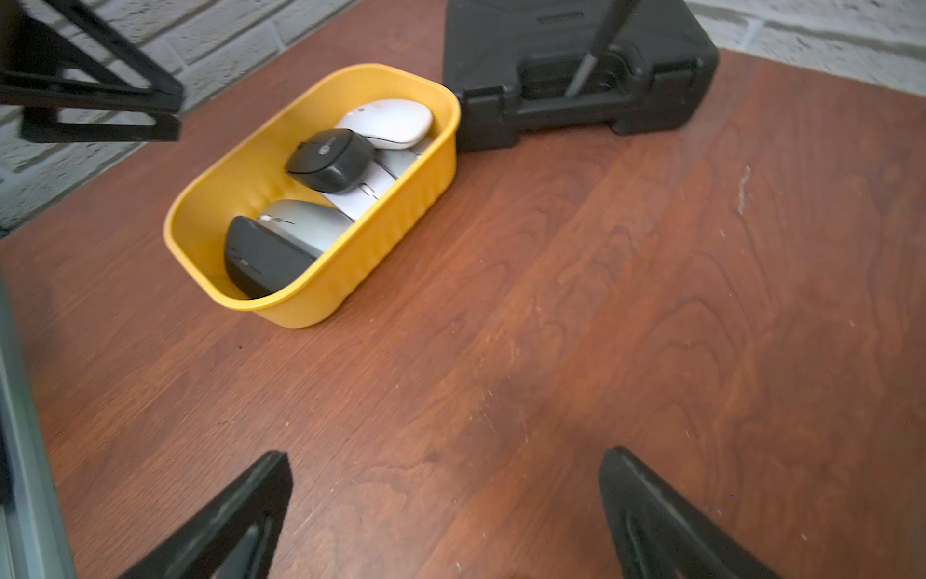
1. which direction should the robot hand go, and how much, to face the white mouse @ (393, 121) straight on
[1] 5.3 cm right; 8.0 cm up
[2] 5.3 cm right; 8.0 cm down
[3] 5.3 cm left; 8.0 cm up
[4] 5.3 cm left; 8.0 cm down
3
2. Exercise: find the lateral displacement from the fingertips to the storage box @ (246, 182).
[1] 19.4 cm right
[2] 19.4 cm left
2
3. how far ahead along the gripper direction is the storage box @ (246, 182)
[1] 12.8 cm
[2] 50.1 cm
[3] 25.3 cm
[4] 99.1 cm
3
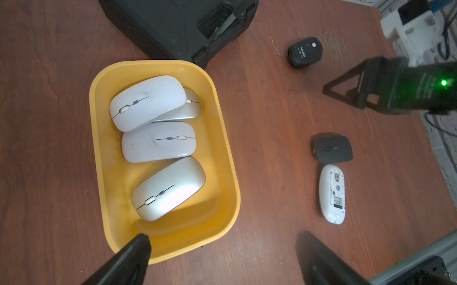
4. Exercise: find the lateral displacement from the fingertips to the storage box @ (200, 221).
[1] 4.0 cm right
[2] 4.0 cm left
2
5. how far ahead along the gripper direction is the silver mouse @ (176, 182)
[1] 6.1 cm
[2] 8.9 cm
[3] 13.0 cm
3
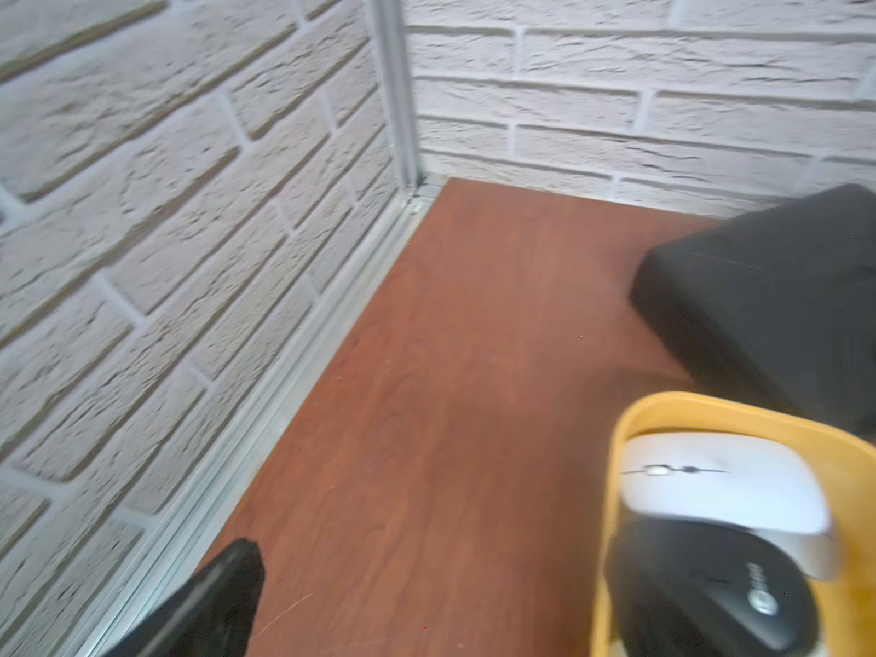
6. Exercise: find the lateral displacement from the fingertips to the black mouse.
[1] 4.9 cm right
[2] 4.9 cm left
1
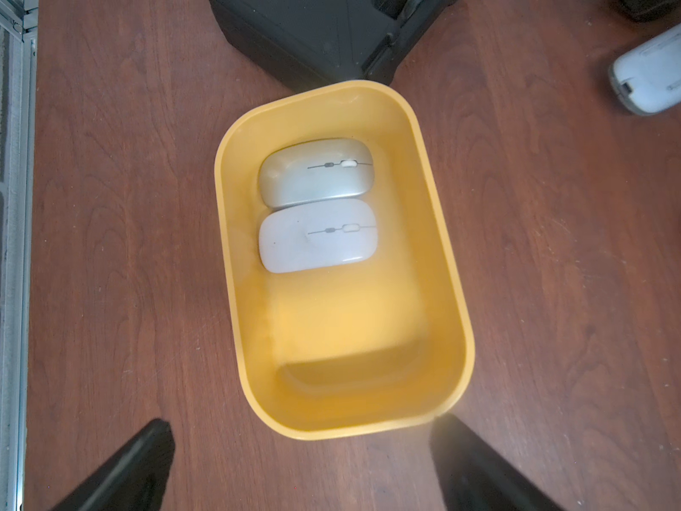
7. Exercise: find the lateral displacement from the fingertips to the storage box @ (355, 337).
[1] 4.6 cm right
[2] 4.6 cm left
1
